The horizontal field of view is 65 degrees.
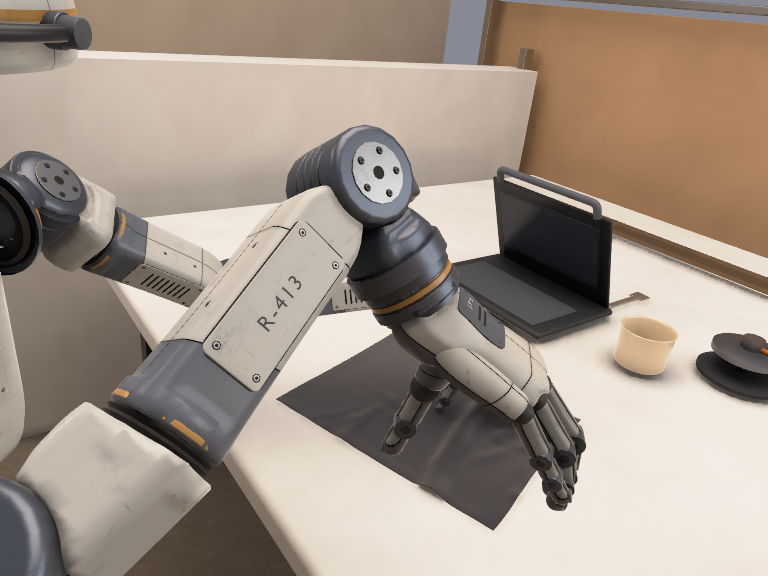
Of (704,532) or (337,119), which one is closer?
(704,532)

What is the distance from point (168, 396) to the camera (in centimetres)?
26.1

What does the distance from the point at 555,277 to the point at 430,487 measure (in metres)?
0.73

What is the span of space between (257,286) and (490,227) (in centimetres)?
151.9

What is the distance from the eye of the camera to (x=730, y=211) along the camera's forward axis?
6.680ft

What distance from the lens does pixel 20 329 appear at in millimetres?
1705

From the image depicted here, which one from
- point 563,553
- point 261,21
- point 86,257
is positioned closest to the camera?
point 86,257

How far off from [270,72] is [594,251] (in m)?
1.14

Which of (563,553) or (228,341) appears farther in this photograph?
(563,553)

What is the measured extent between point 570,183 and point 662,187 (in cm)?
40.7

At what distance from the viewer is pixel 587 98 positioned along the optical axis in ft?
7.87

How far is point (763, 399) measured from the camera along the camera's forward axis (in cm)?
103.9

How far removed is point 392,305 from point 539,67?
2481mm

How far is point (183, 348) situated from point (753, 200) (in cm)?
216.0

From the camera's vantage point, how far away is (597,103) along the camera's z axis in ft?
7.77

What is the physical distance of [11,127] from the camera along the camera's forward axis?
58.97 inches

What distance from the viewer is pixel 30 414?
71.69 inches

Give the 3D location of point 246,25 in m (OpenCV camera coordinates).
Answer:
(-0.626, -1.194, 2.752)

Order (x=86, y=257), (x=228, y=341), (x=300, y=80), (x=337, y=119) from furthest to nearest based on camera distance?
1. (x=337, y=119)
2. (x=300, y=80)
3. (x=86, y=257)
4. (x=228, y=341)

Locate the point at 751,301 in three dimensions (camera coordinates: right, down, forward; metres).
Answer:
(0.879, 0.032, 1.447)

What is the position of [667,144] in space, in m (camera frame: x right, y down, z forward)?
(1.017, -0.515, 2.170)

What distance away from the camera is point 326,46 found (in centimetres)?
302.0

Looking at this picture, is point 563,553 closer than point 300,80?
Yes
